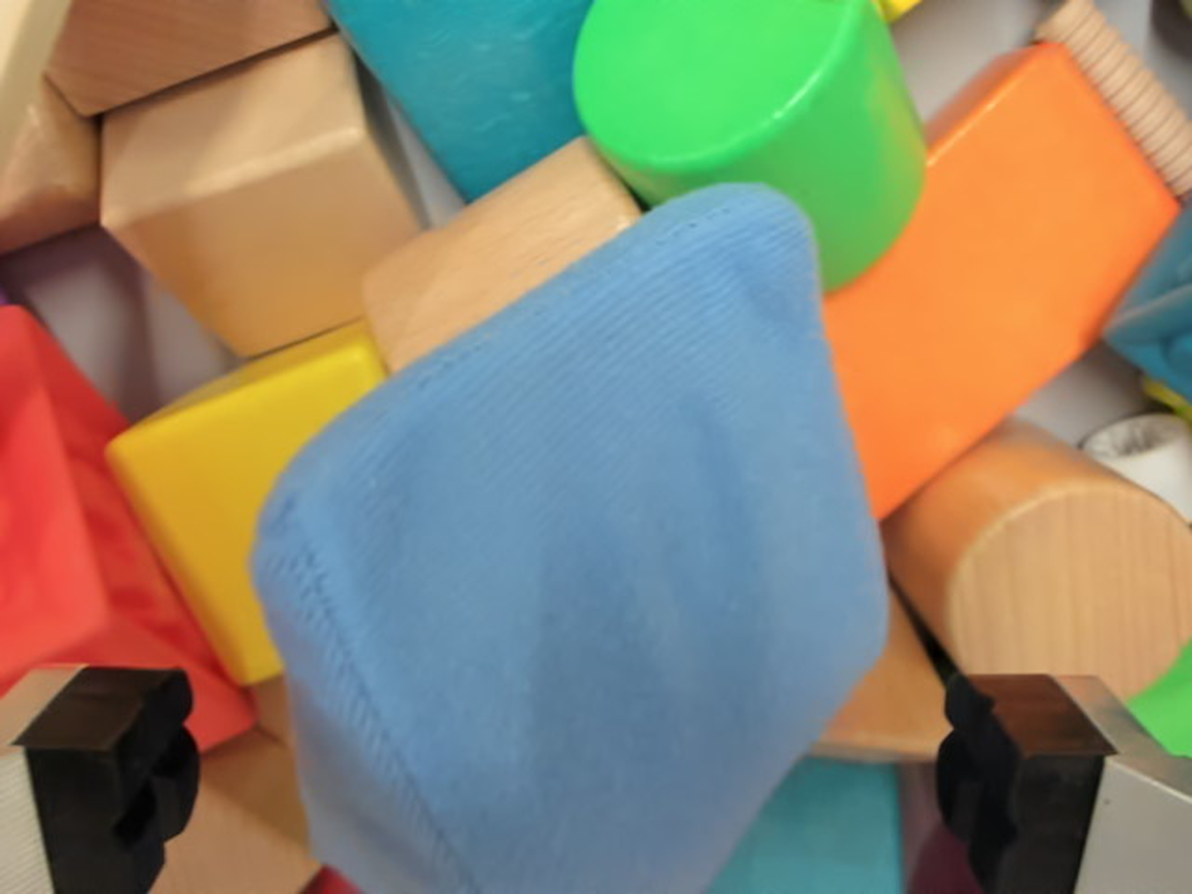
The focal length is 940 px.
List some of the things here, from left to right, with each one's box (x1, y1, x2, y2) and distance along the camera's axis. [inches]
natural wooden block: [0, 80, 99, 253]; 6.0 in
red block: [0, 307, 255, 747]; 4.6 in
natural wooden block: [0, 0, 71, 166]; 4.2 in
natural wooden block: [48, 0, 330, 115]; 5.9 in
natural wooden block: [102, 37, 419, 356]; 6.0 in
yellow block: [106, 324, 384, 684]; 5.7 in
natural wooden block: [153, 732, 318, 894]; 6.3 in
natural wooden block: [250, 676, 294, 747]; 6.7 in
blue fabric beanbag: [255, 186, 887, 894]; 3.7 in
teal block: [328, 0, 590, 201]; 5.8 in
natural wooden block: [365, 138, 641, 371]; 5.7 in
green cylinder block: [576, 0, 926, 289]; 4.8 in
teal block: [710, 758, 903, 894]; 7.0 in
natural wooden block: [814, 594, 948, 760]; 6.0 in
orange rectangular block: [825, 45, 1177, 518]; 6.3 in
natural wooden block: [883, 423, 1192, 697]; 6.0 in
ridged wooden dowel: [1036, 0, 1192, 196]; 6.1 in
white cylindrical object: [1082, 413, 1192, 522]; 6.9 in

